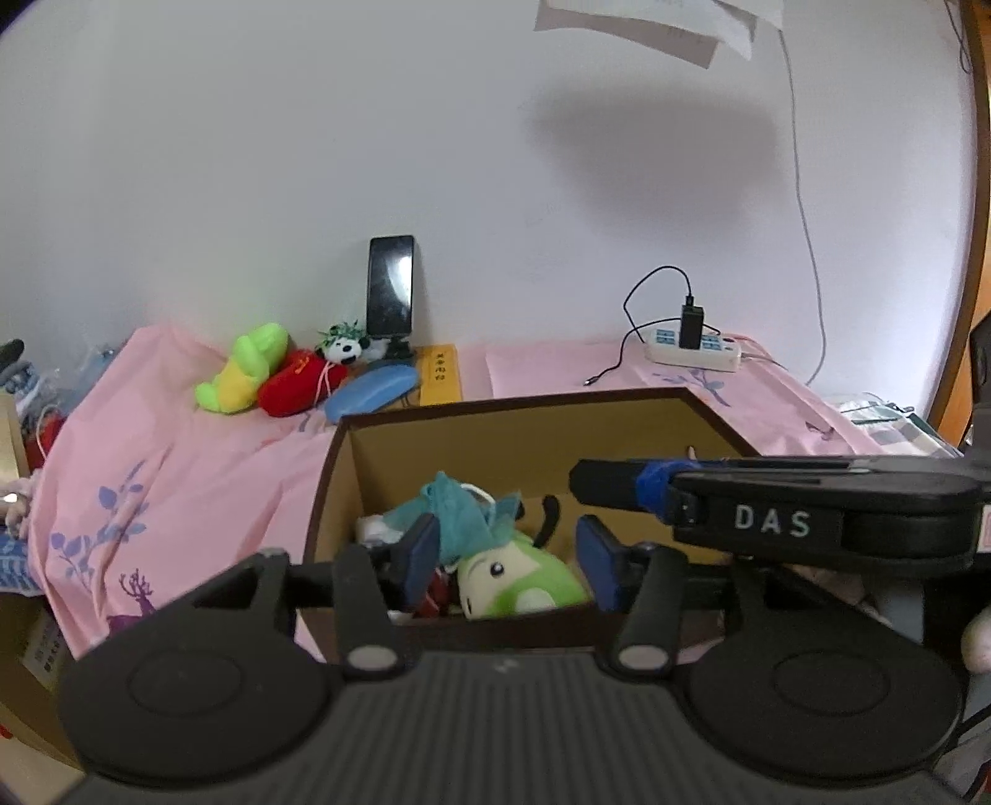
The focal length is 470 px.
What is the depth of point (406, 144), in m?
0.599
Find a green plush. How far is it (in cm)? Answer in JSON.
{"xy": [521, 579], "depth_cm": 26.4}
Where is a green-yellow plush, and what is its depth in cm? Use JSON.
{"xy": [245, 369], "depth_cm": 56.0}
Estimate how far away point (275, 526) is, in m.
0.397
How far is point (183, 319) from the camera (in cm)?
65.7
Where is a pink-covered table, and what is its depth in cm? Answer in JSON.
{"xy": [186, 465], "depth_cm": 46.5}
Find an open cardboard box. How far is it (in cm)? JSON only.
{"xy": [713, 434], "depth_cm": 37.0}
